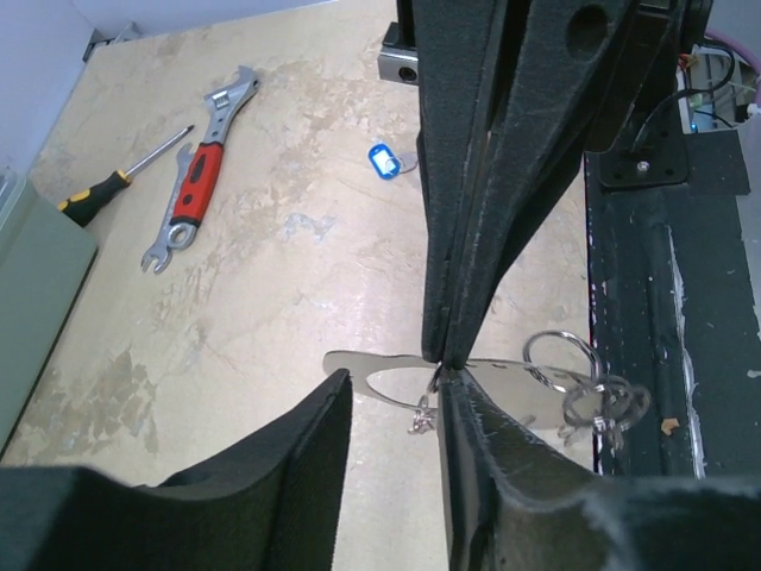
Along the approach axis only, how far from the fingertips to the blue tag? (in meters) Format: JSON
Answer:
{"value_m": 0.359}
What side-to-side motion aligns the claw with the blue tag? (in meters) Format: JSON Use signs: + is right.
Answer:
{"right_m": -0.036}
